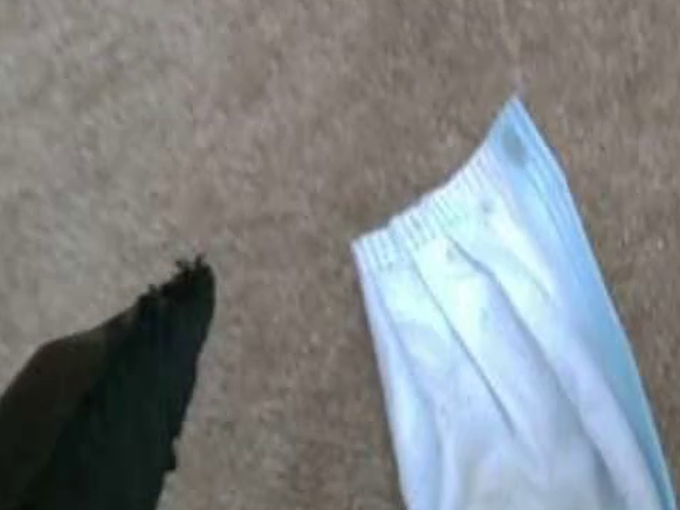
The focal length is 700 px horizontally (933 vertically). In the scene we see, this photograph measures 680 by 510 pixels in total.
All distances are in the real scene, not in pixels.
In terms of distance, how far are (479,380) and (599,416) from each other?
0.029 m

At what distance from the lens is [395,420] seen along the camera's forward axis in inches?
6.58

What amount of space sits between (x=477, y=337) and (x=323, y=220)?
0.153 ft

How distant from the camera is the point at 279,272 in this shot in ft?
0.599

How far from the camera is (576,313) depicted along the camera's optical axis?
16.6cm

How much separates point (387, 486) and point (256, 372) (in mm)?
39

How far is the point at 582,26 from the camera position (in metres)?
0.186

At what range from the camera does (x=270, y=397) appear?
0.175 meters

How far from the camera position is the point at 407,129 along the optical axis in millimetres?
188

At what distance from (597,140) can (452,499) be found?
0.081m

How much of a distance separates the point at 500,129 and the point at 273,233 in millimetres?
64

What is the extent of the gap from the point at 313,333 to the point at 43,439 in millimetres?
100

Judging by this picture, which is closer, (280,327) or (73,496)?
(73,496)

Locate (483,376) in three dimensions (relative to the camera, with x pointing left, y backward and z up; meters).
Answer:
(-0.035, -0.164, -0.022)

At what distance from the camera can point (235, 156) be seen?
0.189 metres

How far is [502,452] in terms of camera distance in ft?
0.515

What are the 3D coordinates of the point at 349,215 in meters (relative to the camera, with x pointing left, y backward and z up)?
(-0.003, -0.185, 0.008)

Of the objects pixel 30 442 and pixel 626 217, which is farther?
pixel 626 217

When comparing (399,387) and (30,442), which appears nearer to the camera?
(30,442)

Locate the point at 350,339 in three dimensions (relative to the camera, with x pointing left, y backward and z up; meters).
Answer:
(-0.003, -0.177, -0.016)

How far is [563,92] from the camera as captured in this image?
18.3 centimetres
